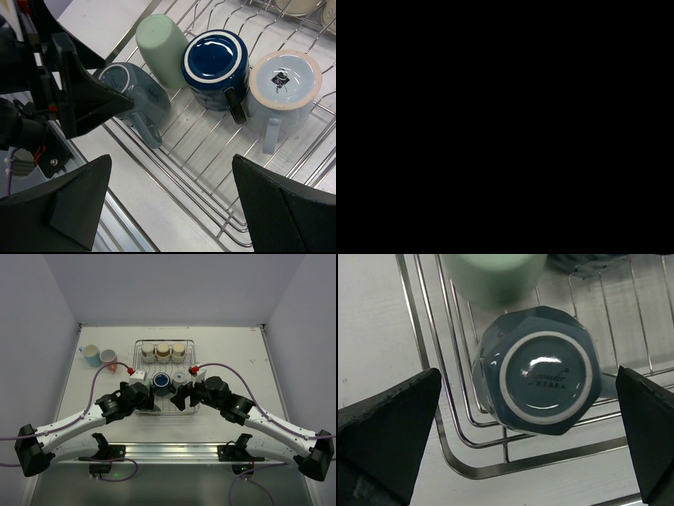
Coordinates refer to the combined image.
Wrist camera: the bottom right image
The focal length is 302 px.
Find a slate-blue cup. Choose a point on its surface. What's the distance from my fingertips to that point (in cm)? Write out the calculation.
Where the fingertips would meet: at (525, 392), depth ≈ 14.8 cm
Slate-blue cup: at (537, 374), depth ≈ 14.7 cm
Forward = object depth - fingertip depth = 14.7 - 14.8 = -0.1 cm
Right of the fingertips ≈ 0.6 cm
Down from the fingertips ≈ -0.9 cm
Distance = √(forward² + right² + down²) = √((-0.1)² + 0.6² + (-0.9)²) = 1.1 cm
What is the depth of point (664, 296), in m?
0.299
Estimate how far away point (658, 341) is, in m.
0.299
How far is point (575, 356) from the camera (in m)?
0.149
